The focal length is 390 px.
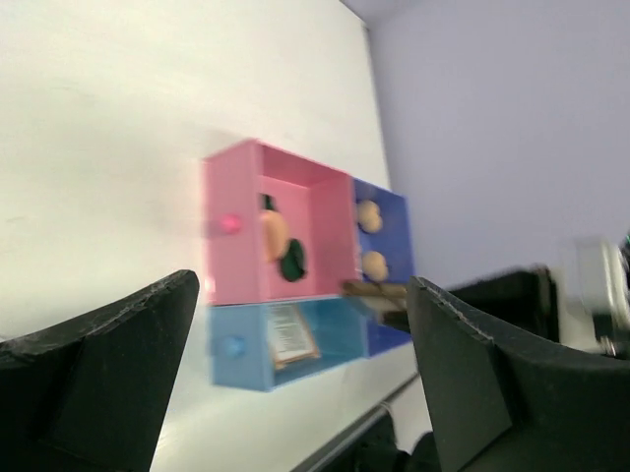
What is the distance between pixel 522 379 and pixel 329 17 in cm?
71.7

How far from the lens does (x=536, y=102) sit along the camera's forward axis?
63.5 cm

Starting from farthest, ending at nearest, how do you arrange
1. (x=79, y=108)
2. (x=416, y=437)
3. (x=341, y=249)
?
(x=416, y=437) → (x=341, y=249) → (x=79, y=108)

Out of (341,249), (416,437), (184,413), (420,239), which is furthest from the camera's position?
(420,239)

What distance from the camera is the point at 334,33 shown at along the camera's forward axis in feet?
2.17

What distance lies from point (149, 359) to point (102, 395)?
24mm

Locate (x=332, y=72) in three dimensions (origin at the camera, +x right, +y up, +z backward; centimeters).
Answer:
(2.8, 27.7, -63.7)

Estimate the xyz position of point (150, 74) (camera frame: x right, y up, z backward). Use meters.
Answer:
(-0.154, 0.155, -0.358)

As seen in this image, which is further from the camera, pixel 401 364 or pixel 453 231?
pixel 453 231

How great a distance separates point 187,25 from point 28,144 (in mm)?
218

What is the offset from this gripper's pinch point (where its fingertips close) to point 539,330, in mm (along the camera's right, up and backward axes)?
(158, -45, -109)

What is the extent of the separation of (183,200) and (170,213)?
21mm

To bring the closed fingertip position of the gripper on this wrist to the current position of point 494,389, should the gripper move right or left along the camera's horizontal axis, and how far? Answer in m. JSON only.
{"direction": "right", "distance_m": 0.042}

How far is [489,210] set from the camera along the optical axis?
2.245 ft

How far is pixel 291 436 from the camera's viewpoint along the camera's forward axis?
1.431 ft

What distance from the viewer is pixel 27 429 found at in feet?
0.21

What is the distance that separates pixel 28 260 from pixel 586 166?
0.72 metres

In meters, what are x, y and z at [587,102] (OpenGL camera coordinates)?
(0.424, 0.213, -0.595)

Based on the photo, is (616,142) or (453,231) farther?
(453,231)

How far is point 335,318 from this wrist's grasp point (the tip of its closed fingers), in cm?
34.0

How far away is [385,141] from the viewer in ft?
2.61

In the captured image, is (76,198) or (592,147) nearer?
(76,198)

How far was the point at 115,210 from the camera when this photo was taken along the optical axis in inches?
12.34

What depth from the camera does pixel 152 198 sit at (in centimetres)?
34.2

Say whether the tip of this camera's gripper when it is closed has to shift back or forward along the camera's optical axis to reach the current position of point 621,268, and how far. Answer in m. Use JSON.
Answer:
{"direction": "forward", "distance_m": 0.063}

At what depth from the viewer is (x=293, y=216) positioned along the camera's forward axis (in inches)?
19.25

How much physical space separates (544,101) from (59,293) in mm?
714
